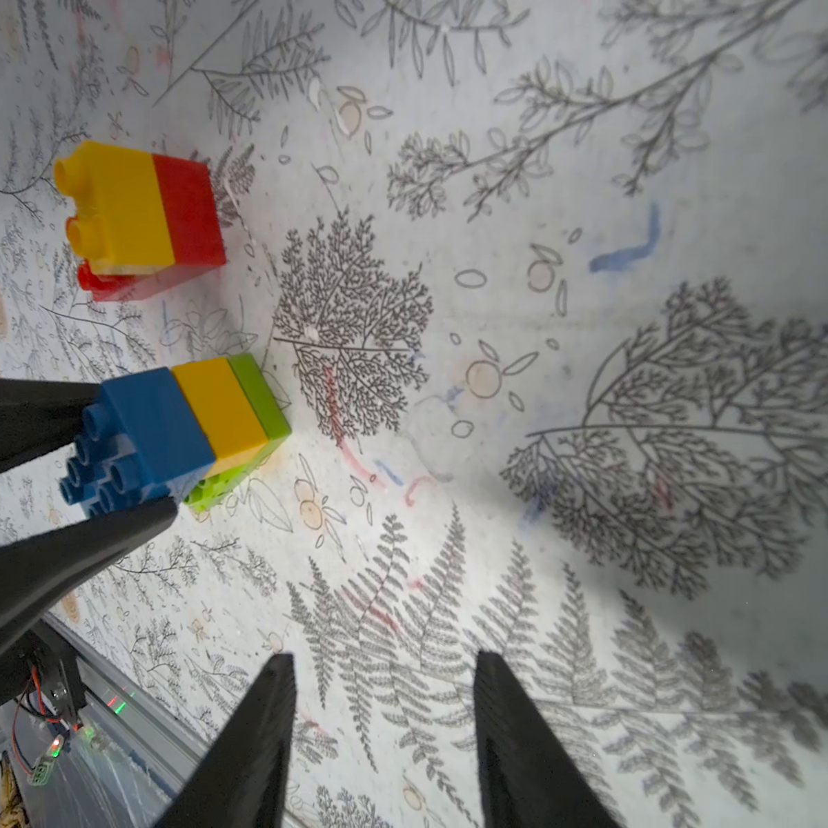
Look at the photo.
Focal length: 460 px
Q: If the end effector wanted to touch the small yellow plastic brick at <107, 176>, how should it shift along each of its own axes? Measure in inches.
A: 3.1 to the left; 3.3 up; 3.3 forward
Q: I need to center on the blue plastic brick at <143, 455>. Shift left or right?
A: left
Q: Based on this wrist cam shot, is the lime-green studded plastic brick at <268, 403> left of where the TCP is now? Return a boolean.
A: true
